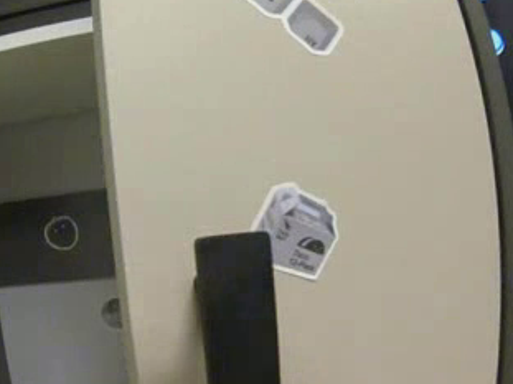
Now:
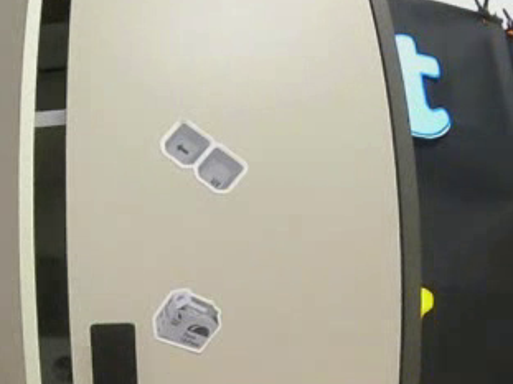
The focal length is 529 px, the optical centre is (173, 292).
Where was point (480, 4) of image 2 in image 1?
out of view
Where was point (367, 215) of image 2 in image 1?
[452, 112]
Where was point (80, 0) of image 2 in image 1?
out of view
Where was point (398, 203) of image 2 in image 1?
[483, 100]
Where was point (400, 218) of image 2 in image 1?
[488, 116]
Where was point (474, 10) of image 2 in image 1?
out of view
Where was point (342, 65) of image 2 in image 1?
out of view
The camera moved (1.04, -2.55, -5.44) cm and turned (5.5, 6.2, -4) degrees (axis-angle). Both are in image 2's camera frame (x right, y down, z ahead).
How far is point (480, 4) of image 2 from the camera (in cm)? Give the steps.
Same point in image 1: out of view, so can't triangulate
Depth ≈ 104.9 cm
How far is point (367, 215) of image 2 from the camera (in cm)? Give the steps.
Same point in image 1: (452, 112)
Lens distortion: too large to triangulate
Depth ≈ 37.9 cm
